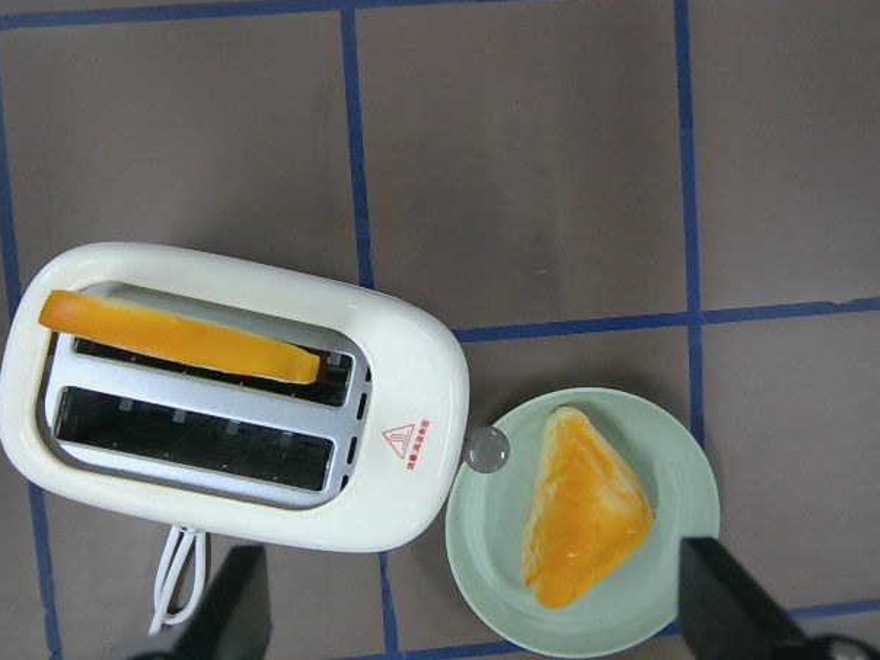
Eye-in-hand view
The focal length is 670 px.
How far must I translate sideways so my jaws align with the toaster near x=338, y=462?
left by 5.2 centimetres
Tell me the distance from the viewpoint to the toaster near x=338, y=462.
32.9 centimetres
